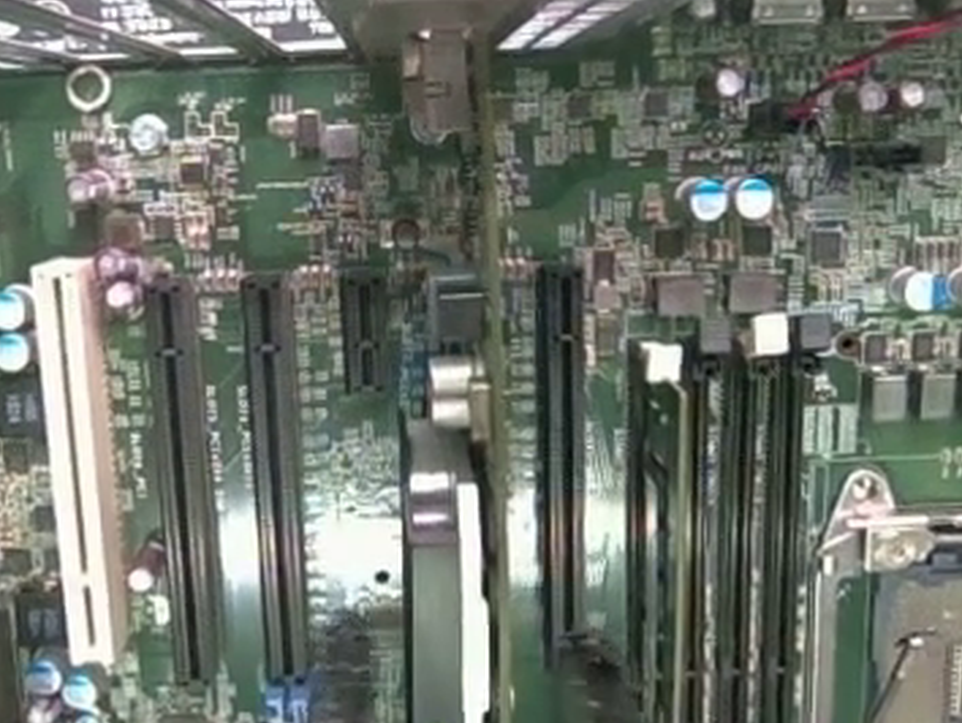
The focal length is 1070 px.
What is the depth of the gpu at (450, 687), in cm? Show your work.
Real size ≈ 1.1 cm
Opposite edges: (409, 689), (487, 687)
Apparent size = sqrt((487 - 409)^2 + (689 - 687)^2) = 78 px
Depth = focal length * real size / apparent size = 1070 * 1.1 / 78 = 15.1 cm
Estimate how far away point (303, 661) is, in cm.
23.9
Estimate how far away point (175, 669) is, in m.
0.24
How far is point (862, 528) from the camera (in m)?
0.23
